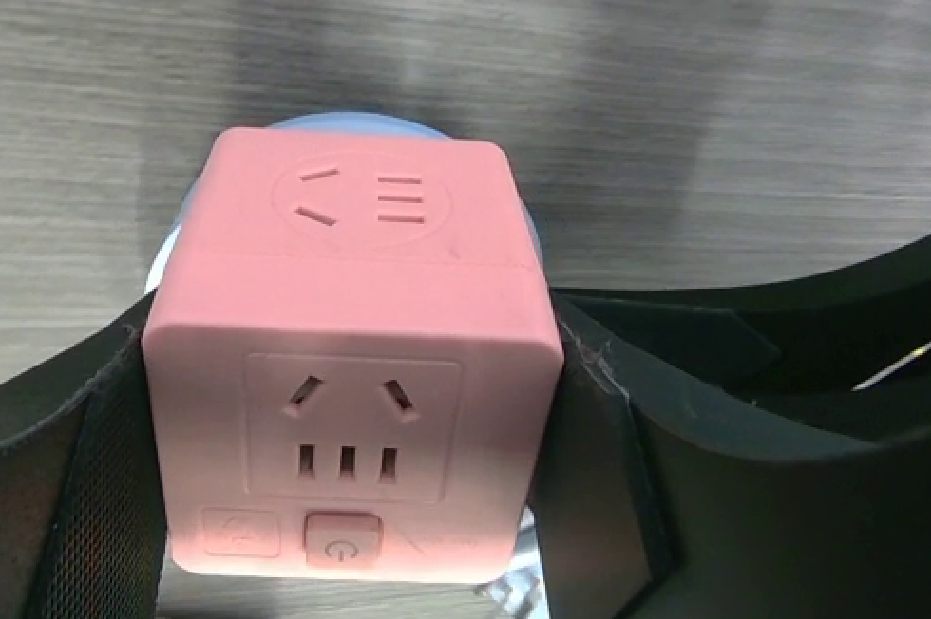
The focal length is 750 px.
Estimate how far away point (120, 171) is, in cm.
19.6
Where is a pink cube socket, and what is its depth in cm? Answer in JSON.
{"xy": [356, 340], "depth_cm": 9.9}
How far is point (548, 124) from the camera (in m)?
0.219
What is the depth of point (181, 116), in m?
0.195
